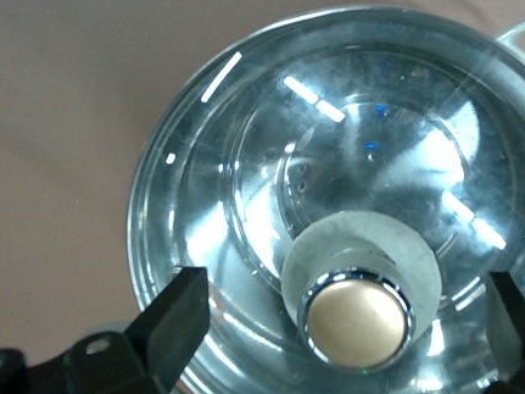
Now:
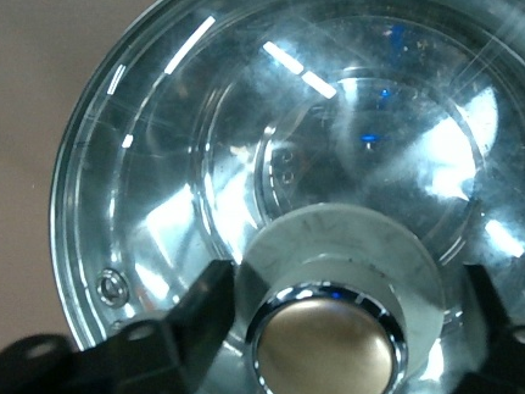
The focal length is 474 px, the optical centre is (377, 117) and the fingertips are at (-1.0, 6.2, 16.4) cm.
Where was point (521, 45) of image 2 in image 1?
[494, 82]
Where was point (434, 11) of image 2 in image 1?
[424, 54]
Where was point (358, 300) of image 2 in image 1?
[378, 279]
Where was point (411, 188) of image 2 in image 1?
[410, 194]
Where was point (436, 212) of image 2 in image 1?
[431, 213]
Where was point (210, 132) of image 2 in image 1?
[239, 152]
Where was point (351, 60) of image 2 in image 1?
[355, 88]
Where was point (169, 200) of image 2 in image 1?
[211, 209]
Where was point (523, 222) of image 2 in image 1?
[504, 219]
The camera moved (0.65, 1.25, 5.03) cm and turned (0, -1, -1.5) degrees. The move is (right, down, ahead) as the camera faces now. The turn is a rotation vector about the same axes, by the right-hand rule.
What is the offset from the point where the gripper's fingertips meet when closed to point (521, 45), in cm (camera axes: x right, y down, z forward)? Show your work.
Match in image 1: (494, 82)
Lens distortion: small
With the camera's turn undone = (494, 82) rotated by (0, 1, 1.5) degrees = (504, 85)
Disparity in y = 85 - 45 = 40 px
Pixels from centre = 85 - 117 = -32 px
Depth = (focal length * move down - pixels from centre * move ahead) / disparity = (474 * 1.25 - (-32) * 5.03) / 40 = (592.5 - (-160.96)) / 40 = 753.46 / 40 = 18.8 cm
Right of the camera = (x - centre x) * depth / focal length = (521 - 377) * 18.8 / 474 = 5.7 cm
Down from the camera = (y - centre y) * depth / focal length = (45 - 117) * 18.8 / 474 = -2.9 cm
From the fingertips = (right, down, depth) - fingertips = (5.7, -2.9, 18.8) - (-1.0, 6.2, 16.4) = (6.7, -9.1, 2.4) cm
If I closed now, would that point be between the fingertips? no
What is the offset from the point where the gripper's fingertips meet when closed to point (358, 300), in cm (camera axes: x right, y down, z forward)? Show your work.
Match in image 1: (378, 279)
Lens distortion: small
With the camera's turn undone = (378, 279) rotated by (0, 1, 1.5) degrees = (382, 279)
Disparity in x = 382 - 358 = 24 px
Pixels from centre = 382 - 377 = 5 px
Depth = (focal length * move right - pixels from centre * move ahead) / disparity = (474 * 0.65 - 5 * 5.03) / 24 = (308.1 - 25.15) / 24 = 282.95 / 24 = 11.8 cm
Right of the camera = (x - centre x) * depth / focal length = (358 - 377) * 11.8 / 474 = -0.5 cm
Down from the camera = (y - centre y) * depth / focal length = (300 - 117) * 11.8 / 474 = 4.6 cm
From the fingertips = (right, down, depth) - fingertips = (-0.5, 4.6, 11.8) - (-1.0, 6.2, 16.4) = (0.5, -1.6, -4.6) cm
If I closed now, would that point be between the fingertips? no
